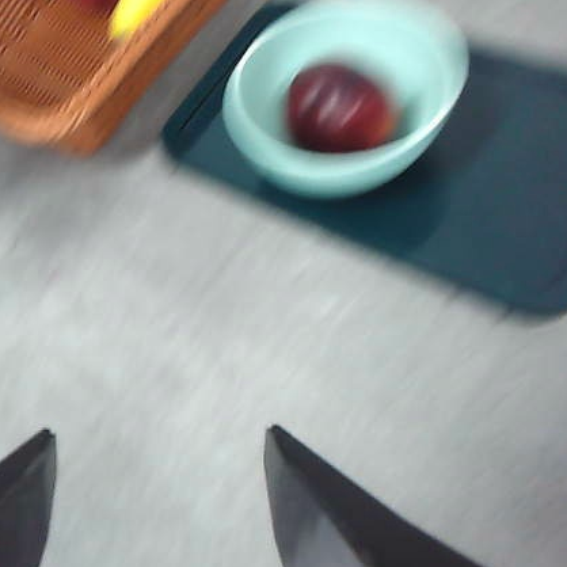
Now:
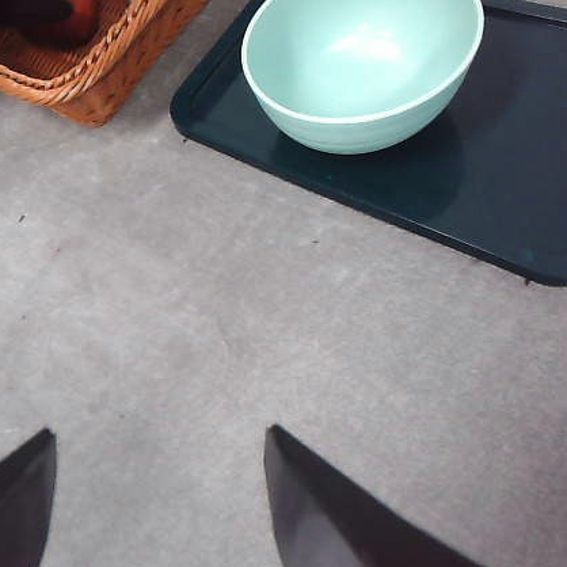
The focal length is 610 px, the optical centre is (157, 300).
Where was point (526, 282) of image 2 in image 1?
[504, 317]
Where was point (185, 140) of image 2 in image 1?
[173, 172]
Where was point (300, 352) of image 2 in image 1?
[288, 380]
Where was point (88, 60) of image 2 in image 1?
[80, 95]
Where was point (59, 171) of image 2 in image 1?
[52, 198]
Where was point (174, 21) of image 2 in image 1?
[164, 54]
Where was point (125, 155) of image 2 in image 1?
[117, 184]
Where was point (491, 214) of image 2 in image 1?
[468, 250]
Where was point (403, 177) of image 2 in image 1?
[385, 211]
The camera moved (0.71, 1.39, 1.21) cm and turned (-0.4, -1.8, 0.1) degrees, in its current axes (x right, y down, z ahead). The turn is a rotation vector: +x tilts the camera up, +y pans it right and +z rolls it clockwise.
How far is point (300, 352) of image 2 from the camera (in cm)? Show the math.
Same point in image 1: (288, 380)
Lens distortion: small
Without the rotation = (288, 380) rotated by (0.4, 1.8, -0.1) degrees = (308, 376)
Parallax in y = 376 - 352 = 24 px
Pixels from centre = 376 - 300 = 76 px
Depth = (focal length * move down - pixels from centre * move ahead) / parallax = (610 * 1.39 - 76 * 1.21) / 24 = (847.9 - 91.96) / 24 = 755.94 / 24 = 31.5 cm
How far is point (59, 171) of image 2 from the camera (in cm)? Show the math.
Same point in image 1: (52, 198)
Lens distortion: small
Without the rotation = (52, 198) rotated by (0.4, 1.8, -0.1) degrees = (71, 194)
Parallax in y = 194 - 171 = 23 px
Pixels from centre = 194 - 300 = -106 px
Depth = (focal length * move down - pixels from centre * move ahead) / parallax = (610 * 1.39 - (-106) * 1.21) / 23 = (847.9 - (-128.26)) / 23 = 976.16 / 23 = 42.4 cm
